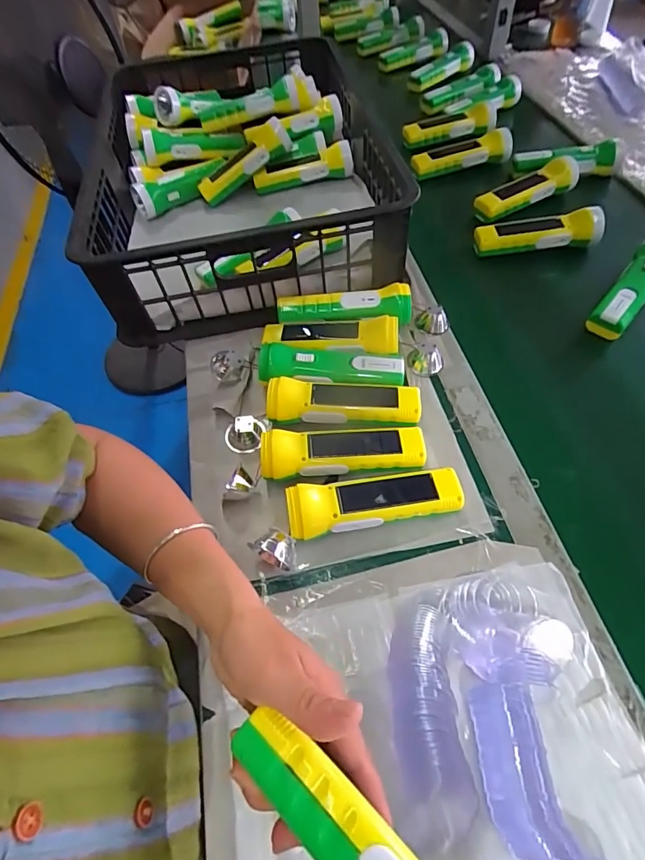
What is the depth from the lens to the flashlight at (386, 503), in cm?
43.0
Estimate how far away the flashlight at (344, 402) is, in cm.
49.8
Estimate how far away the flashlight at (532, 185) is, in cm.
73.8
